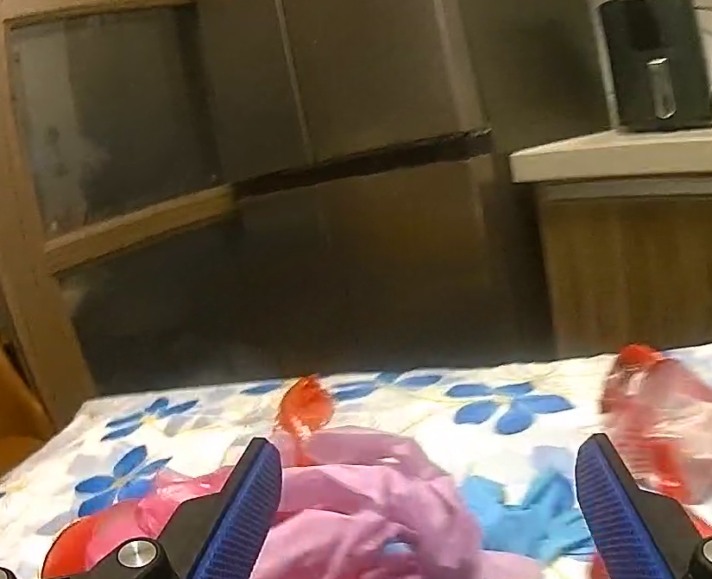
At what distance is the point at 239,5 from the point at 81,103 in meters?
0.434

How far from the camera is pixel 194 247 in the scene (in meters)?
1.304

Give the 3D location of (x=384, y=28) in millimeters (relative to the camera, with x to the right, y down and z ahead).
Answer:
(36, -431, 806)

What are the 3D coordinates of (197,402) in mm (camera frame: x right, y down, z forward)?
(-166, 114, 526)

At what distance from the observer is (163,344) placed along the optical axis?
1260 mm

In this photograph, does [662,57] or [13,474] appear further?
[662,57]

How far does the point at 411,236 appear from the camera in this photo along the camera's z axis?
92.4 cm

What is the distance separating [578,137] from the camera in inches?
41.06

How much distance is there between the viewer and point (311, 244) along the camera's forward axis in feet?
3.701

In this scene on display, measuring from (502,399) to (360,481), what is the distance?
0.896 feet

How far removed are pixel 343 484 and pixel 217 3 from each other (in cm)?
124.7

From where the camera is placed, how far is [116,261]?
1161mm

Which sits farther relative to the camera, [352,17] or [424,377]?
[352,17]

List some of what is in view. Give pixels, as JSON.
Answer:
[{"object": "red clear wrapper", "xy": [675, 425]}]

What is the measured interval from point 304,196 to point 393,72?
0.352 metres

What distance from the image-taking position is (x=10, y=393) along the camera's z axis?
102.3cm

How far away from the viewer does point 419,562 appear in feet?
0.478

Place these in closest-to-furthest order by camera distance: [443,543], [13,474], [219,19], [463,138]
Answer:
[443,543] → [13,474] → [463,138] → [219,19]
